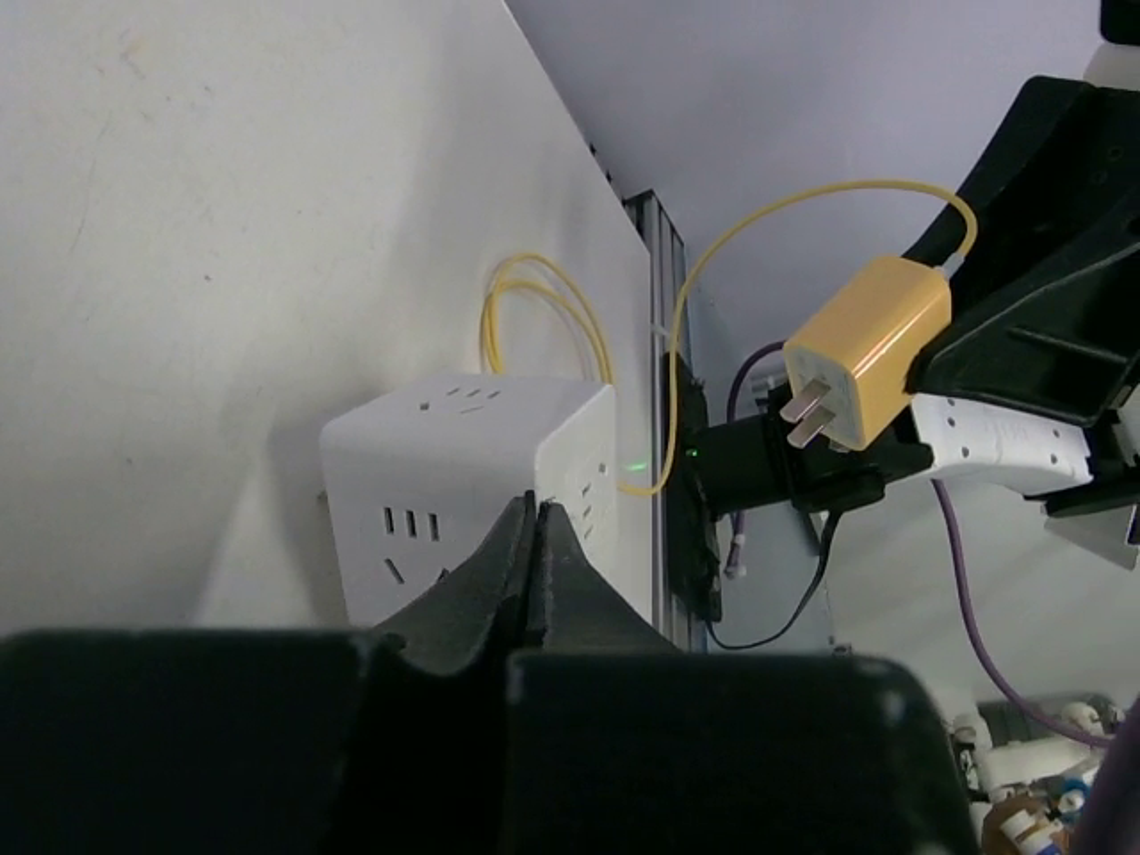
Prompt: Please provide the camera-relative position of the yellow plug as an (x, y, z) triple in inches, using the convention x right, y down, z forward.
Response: (3.1, -0.8, 7.6)

